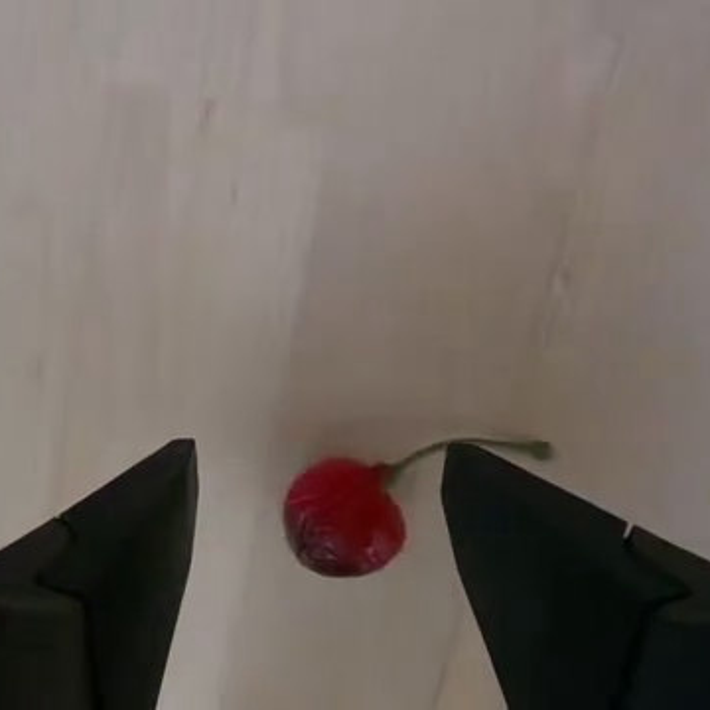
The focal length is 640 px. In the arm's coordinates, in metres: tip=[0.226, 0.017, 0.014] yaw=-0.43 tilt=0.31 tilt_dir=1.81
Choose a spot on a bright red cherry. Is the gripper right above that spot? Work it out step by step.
Bright red cherry: pixel (342, 517)
Where the gripper would land: (338, 435)
Error right in the picture ≈ 0.002 m
Error up in the picture ≈ -0.014 m
Picture right, in the arm's axes = (cos(yaw), sin(yaw)) = (cos(-0.43), sin(-0.43)) = (0.909, -0.417)
Picture up, in the arm's axes = (-sin(yaw), cos(yaw)) = (0.417, 0.909)
Move = error right * picture right + error up * picture up = 0.002 * (0.909, -0.417) + (-0.014) * (0.417, 0.909) = (-0.004, -0.014) m
New position = tip + move = (0.226, 0.017) + (-0.004, -0.014) = (0.222, 0.003) m
Distance to move = sqrt((-0.004)^2 + (-0.014)^2) = 0.015 m
Lined up (within 0.02 m)? 0.015 < 0.02, so yes
